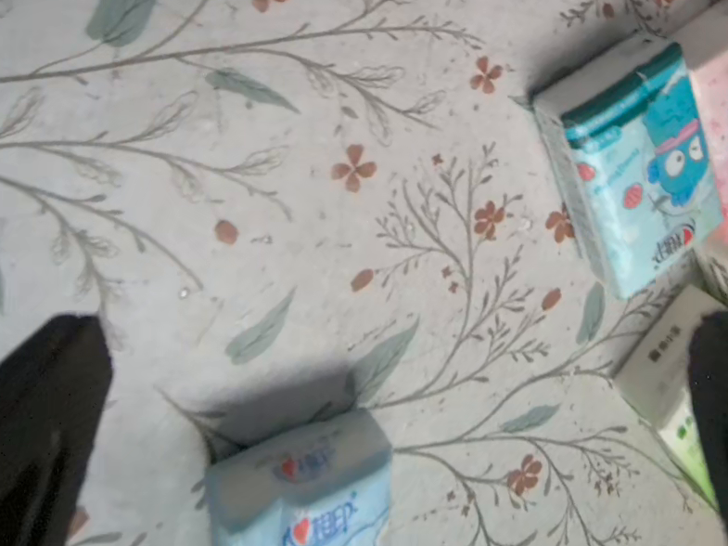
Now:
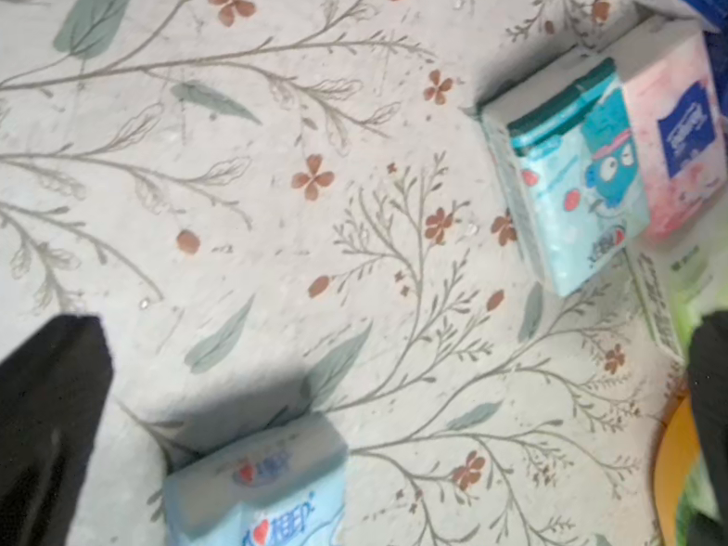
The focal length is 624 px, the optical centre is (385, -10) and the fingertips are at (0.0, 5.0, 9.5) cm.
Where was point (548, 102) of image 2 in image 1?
[606, 91]
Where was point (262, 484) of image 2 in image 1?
[304, 480]
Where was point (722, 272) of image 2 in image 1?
out of view
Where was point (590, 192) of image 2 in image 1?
[654, 188]
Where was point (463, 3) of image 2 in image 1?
out of view
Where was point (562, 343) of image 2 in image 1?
[625, 346]
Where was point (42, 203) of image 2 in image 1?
[79, 191]
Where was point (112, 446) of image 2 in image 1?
[155, 434]
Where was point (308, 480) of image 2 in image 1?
[351, 479]
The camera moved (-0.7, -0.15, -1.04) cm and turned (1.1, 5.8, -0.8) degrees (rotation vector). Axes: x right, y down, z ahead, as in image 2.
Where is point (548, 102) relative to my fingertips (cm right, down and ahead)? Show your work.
Match in image 1: (606, 91)
Lens distortion: small
With the camera's turn undone = (606, 91) rotated by (-1.1, -5.8, 0.8) degrees = (536, 103)
Parallax in x = 536 - 548 = -12 px
Pixels from centre = 536 - 385 = 151 px
Depth = (focal length · move right - pixels from centre · move ahead) / parallax = (624 · (-0.7) - 151 · (-1.04)) / (-12) = (-436.8 - (-157.04)) / (-12) = -279.76 / (-12) = 23.3 cm
Right of the camera ≈ 6.1 cm
Down from the camera ≈ 3.9 cm
From the fingertips = (right, down, depth) - fingertips = (6.1, 3.9, 23.3) - (0.0, 5.0, 9.5) = (6.1, -1.1, 13.8) cm
Would the fingertips close on that exact spot? no
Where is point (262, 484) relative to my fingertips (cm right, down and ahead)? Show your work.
Match in image 1: (304, 480)
Lens distortion: small
With the camera's turn undone = (304, 480) rotated by (-1.1, -5.8, 0.8) degrees = (230, 508)
Parallax in x = 230 - 262 = -32 px
Pixels from centre = 230 - 385 = -155 px
Depth = (focal length · move right - pixels from centre · move ahead) / parallax = (624 · (-0.7) - (-155) · (-1.04)) / (-32) = (-436.8 - 161.2) / (-32) = -598 / (-32) = 18.7 cm
Right of the camera ≈ -3.7 cm
Down from the camera ≈ 13.9 cm
From the fingertips = (right, down, depth) - fingertips = (-3.7, 13.9, 18.7) - (0.0, 5.0, 9.5) = (-3.7, 8.9, 9.2) cm
Would the fingertips close on that exact spot? no
